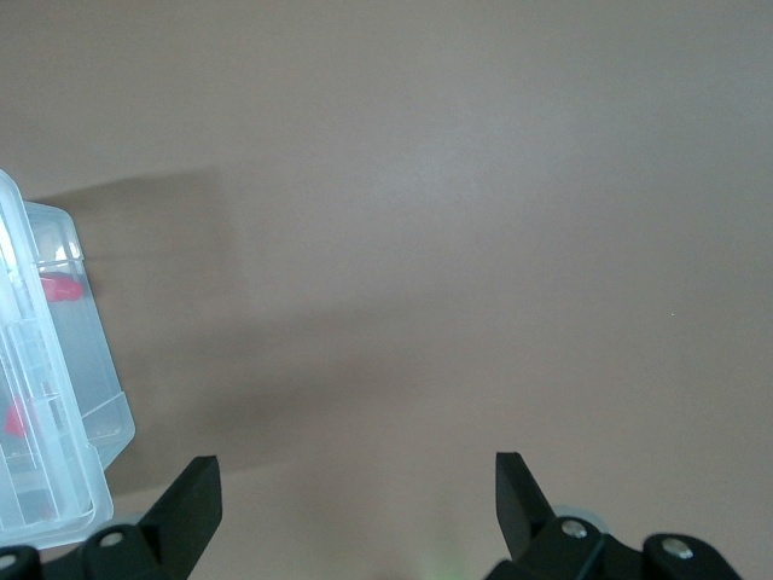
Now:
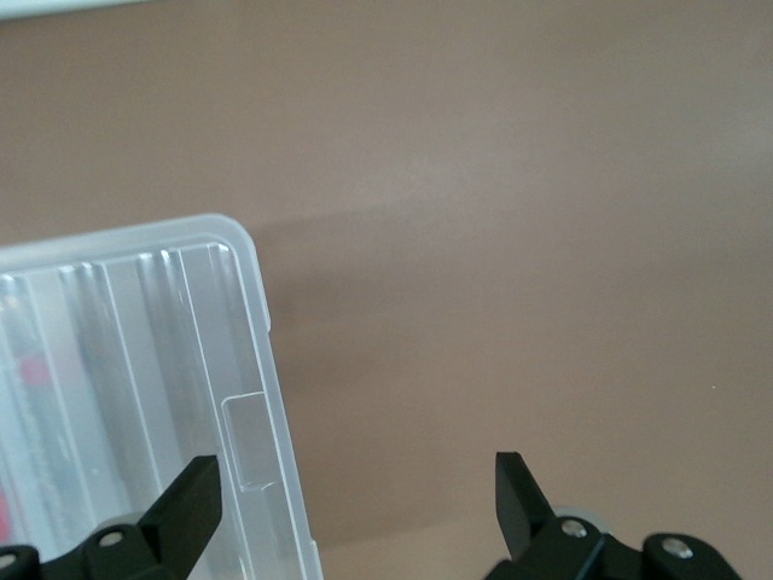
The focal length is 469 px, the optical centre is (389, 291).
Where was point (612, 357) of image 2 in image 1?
[569, 284]
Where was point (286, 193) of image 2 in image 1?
[259, 130]
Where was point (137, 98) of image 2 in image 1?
[126, 46]
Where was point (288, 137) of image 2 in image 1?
[259, 78]
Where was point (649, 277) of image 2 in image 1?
[604, 207]
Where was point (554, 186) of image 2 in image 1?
[509, 119]
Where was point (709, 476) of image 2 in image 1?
[668, 403]
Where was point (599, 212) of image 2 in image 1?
[553, 143]
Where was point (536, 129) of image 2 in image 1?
[490, 65]
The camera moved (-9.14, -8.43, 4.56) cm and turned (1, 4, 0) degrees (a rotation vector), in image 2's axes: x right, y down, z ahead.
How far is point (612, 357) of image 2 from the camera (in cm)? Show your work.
Match in image 1: (569, 284)
Lens distortion: small
With the camera's turn undone = (569, 284) rotated by (-1, -4, 0) degrees = (532, 292)
Parallax in x = 532 − 612 = -80 px
Pixels from centre = 532 − 389 = 143 px
Depth = (focal length × move right − pixels from centre × move ahead) ÷ parallax = (469 × (-9.14) − 143 × 4.56) ÷ (-80) = (-4286.66 − 652.08) ÷ (-80) = -4938.74 ÷ (-80) = 61.7 cm
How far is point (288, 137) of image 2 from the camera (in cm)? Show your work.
Match in image 1: (259, 78)
Lens distortion: small
With the camera's turn undone = (259, 78) rotated by (-1, -4, 0) degrees = (224, 83)
Parallax in x = 224 − 288 = -64 px
Pixels from centre = 224 − 389 = -165 px
Depth = (focal length × move right − pixels from centre × move ahead) ÷ parallax = (469 × (-9.14) − (-165) × 4.56) ÷ (-64) = (-4286.66 − (-752.4)) ÷ (-64) = -3534.26 ÷ (-64) = 55.2 cm
